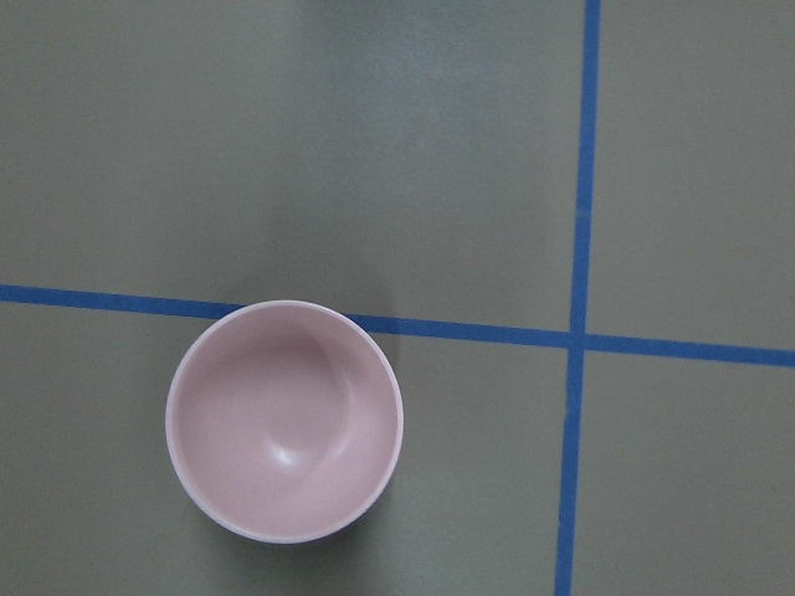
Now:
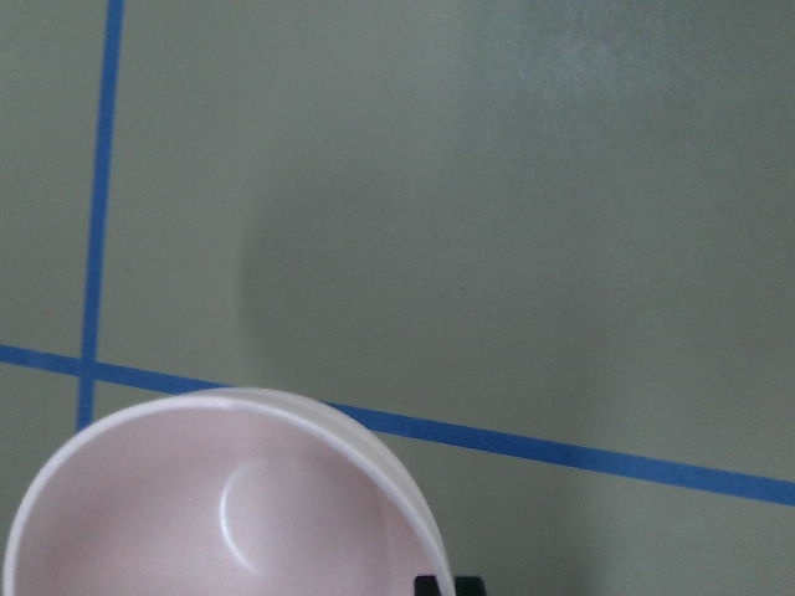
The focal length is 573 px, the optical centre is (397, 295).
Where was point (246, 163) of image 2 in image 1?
[62, 90]
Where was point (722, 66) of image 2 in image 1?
[428, 36]
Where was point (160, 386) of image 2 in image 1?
out of view
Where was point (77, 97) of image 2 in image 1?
out of view
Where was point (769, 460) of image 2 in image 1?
[468, 310]
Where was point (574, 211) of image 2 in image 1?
[331, 134]
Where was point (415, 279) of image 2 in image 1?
[209, 186]
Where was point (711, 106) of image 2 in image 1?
[422, 63]
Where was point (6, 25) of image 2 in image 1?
out of view
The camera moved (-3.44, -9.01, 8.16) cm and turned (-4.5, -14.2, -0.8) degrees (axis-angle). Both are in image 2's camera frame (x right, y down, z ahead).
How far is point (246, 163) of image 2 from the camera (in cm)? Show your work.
In image 1: (62, 90)
Lens distortion: small
With the camera's turn undone = (62, 90) rotated by (4.5, 14.2, 0.8) degrees = (228, 58)
Disparity in y = 58 − 163 = -105 px
Pixels from centre = 58 − 295 = -237 px
Depth = (focal length × move down − pixels from centre × move ahead) / disparity = (573 × (-9.01) − (-237) × 8.16) / (-105) = (-5162.73 − (-1933.92)) / (-105) = -3228.81 / (-105) = 30.8 cm
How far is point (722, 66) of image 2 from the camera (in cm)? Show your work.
In image 1: (428, 36)
Lens distortion: small
With the camera's turn undone = (428, 36) rotated by (4.5, 14.2, 0.8) degrees = (584, -33)
Disparity in x = 584 − 722 = -138 px
Pixels from centre = 584 − 397 = 187 px
Depth = (focal length × move right − pixels from centre × move ahead) / disparity = (573 × (-3.44) − 187 × 8.16) / (-138) = (-1971.12 − 1525.92) / (-138) = -3497.04 / (-138) = 25.3 cm
